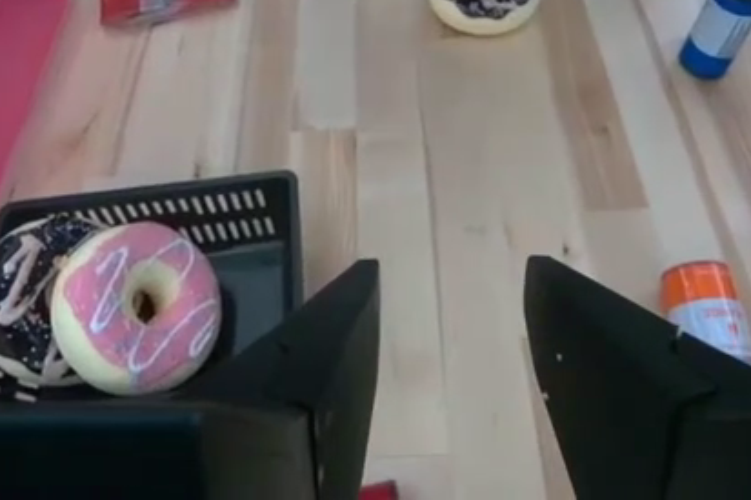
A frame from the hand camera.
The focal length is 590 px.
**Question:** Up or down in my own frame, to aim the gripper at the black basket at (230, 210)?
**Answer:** The gripper should go down.

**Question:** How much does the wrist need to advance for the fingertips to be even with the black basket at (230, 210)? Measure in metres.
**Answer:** 0.200 m in the pointing direction.

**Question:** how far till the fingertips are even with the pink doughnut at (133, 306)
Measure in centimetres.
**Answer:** Approx. 14.0 cm.

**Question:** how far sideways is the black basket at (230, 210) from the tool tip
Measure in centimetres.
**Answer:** Just about 10.7 cm to the left.

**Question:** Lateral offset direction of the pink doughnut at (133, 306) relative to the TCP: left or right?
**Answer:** Pretty sure it's left.

